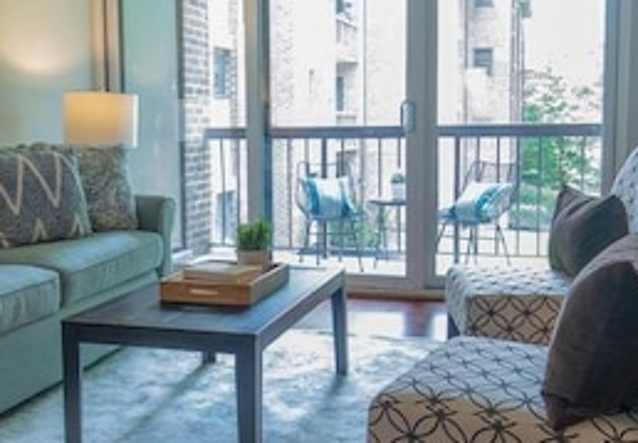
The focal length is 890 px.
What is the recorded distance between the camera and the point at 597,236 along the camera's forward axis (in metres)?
2.93

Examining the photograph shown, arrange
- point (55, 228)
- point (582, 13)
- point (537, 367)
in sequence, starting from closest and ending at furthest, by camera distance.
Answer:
1. point (537, 367)
2. point (55, 228)
3. point (582, 13)

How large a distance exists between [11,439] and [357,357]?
1.55 m

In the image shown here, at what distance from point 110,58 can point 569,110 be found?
2.79 metres

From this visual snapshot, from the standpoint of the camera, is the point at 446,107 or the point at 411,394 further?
the point at 446,107

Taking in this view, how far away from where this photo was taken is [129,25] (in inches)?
223

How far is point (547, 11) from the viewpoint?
16.6 feet

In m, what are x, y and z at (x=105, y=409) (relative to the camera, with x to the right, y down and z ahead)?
(-0.76, 0.67, 3.09)

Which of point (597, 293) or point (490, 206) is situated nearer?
point (597, 293)

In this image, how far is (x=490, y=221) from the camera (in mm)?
5412

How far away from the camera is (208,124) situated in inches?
227

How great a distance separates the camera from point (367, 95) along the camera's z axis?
17.6 feet

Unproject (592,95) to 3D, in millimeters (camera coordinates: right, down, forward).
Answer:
(1483, -682, 5050)

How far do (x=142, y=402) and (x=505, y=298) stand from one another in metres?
1.33

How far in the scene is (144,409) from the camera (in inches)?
122

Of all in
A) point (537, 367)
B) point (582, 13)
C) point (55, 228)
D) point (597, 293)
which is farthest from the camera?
point (582, 13)

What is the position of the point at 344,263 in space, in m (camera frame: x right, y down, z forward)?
(0.16, 0.27, 5.71)

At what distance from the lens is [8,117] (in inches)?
188

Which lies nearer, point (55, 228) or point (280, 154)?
point (55, 228)

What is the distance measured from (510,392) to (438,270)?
353cm

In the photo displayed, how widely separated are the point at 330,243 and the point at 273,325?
3151 millimetres

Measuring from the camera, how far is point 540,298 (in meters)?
2.86

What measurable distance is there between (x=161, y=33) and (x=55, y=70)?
79cm
